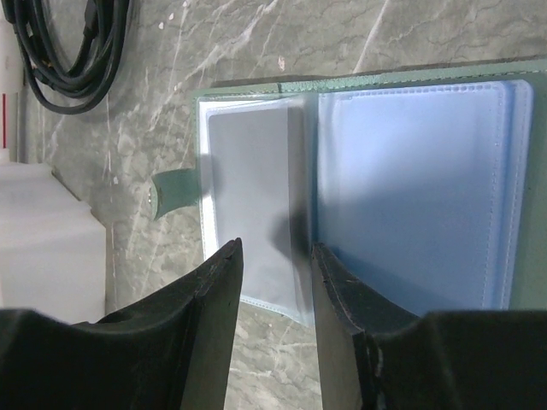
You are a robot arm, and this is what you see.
Q: Depth to point column 533, row 49, please.
A: The camera sees point column 533, row 49 at a depth of 9.6 centimeters.
Q: Distance of point column 383, row 294 from camera < 20 centimeters? (yes/no)
A: Yes
Q: How distant is point column 533, row 49 from point column 383, row 294?
A: A straight line from point column 383, row 294 to point column 533, row 49 would be 8.9 centimeters long.
Q: Depth to point column 497, row 62, please.
A: Looking through the camera, point column 497, row 62 is about 10.2 centimeters away.
Q: which is deeper point column 470, row 25 or point column 16, row 196
A: Between point column 470, row 25 and point column 16, row 196, the more distant from the lens is point column 16, row 196.
Q: What distance is point column 132, row 131 from the camera at?
A: The z-distance from the camera to point column 132, row 131 is 25.0 centimeters.
Q: From the camera, how far is point column 262, row 96?
A: Measured from the camera, point column 262, row 96 is 16.0 centimeters away.
